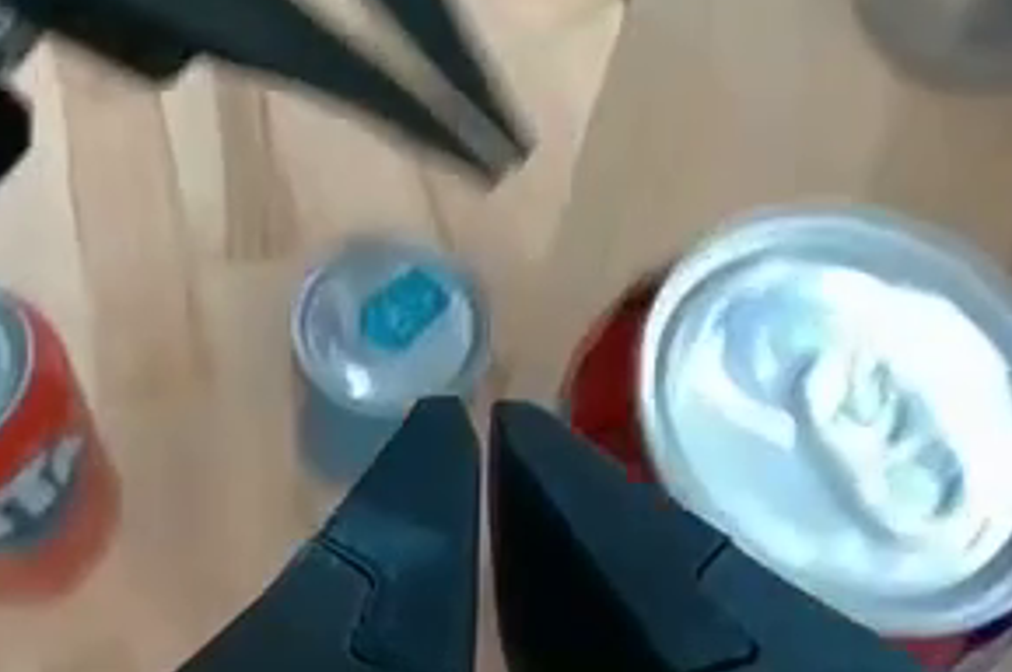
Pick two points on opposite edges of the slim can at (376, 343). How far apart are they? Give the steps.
Real size ≈ 5.4 cm
Endpoints: (300, 398), (470, 276)
Apparent size = √((470 − 300)² + (398 − 276)²) = 209 px
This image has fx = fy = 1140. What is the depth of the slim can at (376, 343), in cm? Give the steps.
Depth = focal length × real size / apparent size = 1140 × 5.4 / 209 = 29.5 cm
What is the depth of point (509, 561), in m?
0.092
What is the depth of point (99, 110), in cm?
48.4
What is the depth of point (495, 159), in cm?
17.9
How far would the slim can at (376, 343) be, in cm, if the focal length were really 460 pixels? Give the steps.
Depth = focal length × real size / apparent size = 460 × 5.4 / 209 = 11.9 cm
